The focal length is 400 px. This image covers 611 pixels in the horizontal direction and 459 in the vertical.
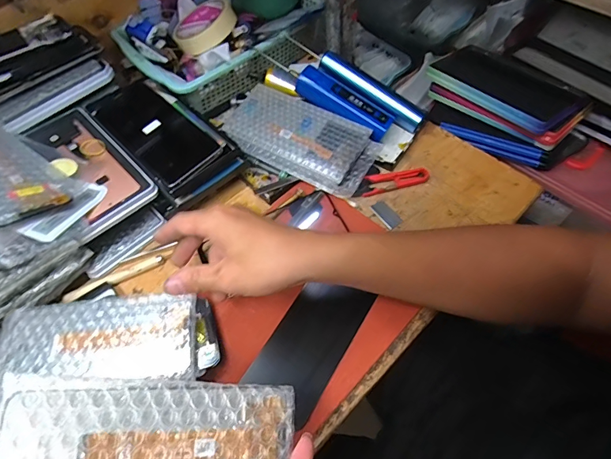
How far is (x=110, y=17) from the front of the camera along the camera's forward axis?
1.797ft

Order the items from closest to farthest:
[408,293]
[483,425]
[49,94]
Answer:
[408,293]
[483,425]
[49,94]

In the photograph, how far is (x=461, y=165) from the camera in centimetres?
48.6

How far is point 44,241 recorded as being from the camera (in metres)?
0.366

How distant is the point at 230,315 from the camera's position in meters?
0.398

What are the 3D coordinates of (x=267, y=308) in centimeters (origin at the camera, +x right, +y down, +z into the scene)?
(-3.9, 8.1, 41.1)

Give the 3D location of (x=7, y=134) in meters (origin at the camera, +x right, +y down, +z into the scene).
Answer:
(-0.324, -0.103, 0.433)

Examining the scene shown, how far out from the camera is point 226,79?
0.535m

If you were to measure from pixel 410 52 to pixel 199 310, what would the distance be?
614 mm

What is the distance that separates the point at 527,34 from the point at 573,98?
0.509 feet

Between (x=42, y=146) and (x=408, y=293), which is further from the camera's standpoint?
(x=42, y=146)

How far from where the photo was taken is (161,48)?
0.551 meters

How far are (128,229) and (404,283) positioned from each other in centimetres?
31.0

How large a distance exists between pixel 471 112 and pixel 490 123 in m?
0.029

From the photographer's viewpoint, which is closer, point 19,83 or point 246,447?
point 246,447

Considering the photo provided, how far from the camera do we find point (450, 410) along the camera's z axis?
455 millimetres

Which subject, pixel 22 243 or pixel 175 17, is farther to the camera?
pixel 175 17

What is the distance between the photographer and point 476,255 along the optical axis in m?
0.329

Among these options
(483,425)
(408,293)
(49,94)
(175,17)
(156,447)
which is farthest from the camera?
(175,17)

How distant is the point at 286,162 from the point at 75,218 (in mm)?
231

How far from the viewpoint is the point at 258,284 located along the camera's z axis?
320mm

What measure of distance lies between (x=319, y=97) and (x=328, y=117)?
0.028 metres

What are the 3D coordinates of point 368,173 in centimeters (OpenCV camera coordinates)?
(7.6, -6.7, 48.2)
